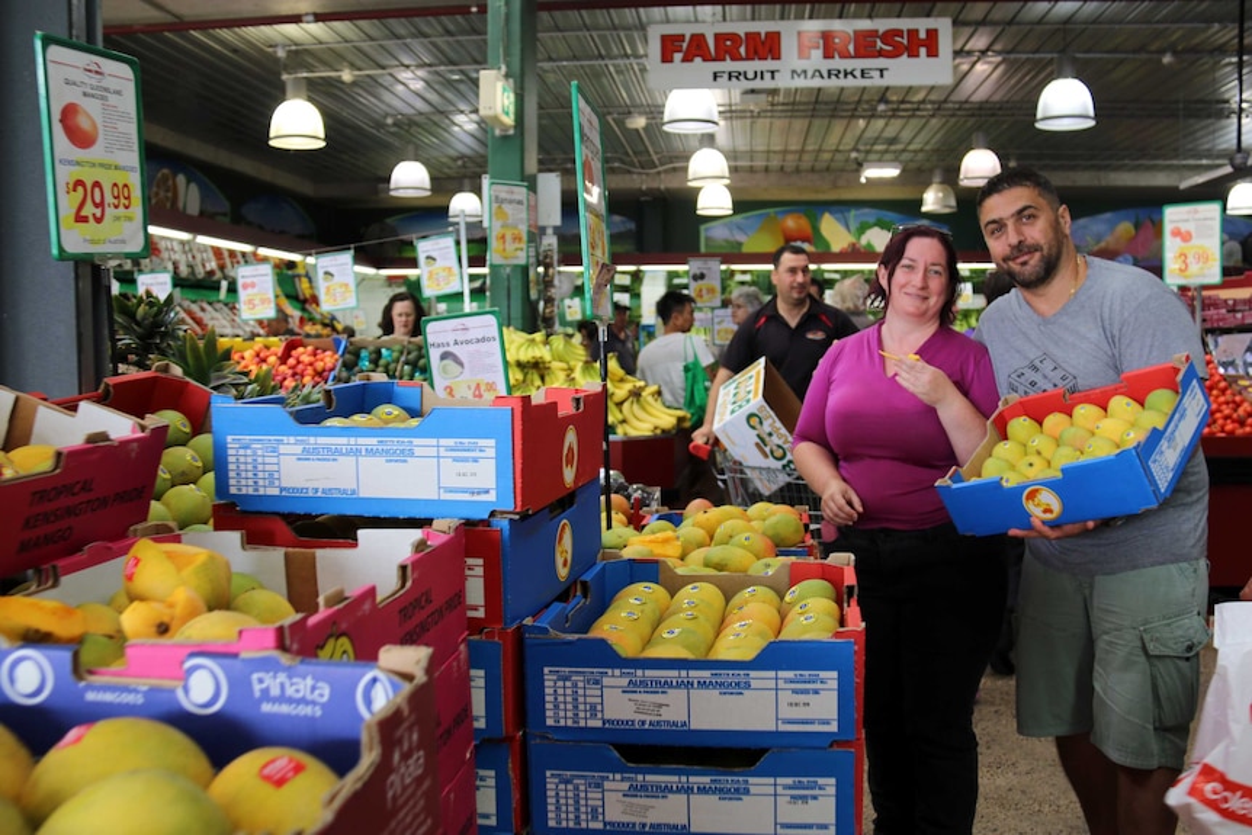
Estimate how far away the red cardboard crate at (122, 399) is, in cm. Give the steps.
Edge pixels: (48, 399), (209, 431)
Actual size ≈ 38.0 cm
Size in the image = √((209 - 48)² + (431 - 399)²) = 164 px
Focal length ≈ 1050 px
Depth = focal length · actual size / size in the image = 1050 · 38.0 / 164 = 243.3 cm
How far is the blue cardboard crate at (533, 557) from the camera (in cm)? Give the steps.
Edge pixels: (464, 583), (602, 536)
Actual size ≈ 24.9 cm
Size in the image = √((602 - 464)² + (583 - 536)²) = 146 px
Depth = focal length · actual size / size in the image = 1050 · 24.9 / 146 = 179.1 cm
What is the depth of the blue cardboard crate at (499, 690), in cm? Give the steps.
Edge pixels: (493, 627), (502, 739)
Actual size ≈ 18.8 cm
Size in the image = √((502 - 493)² + (739 - 627)²) = 112 px
Depth = focal length · actual size / size in the image = 1050 · 18.8 / 112 = 176.2 cm
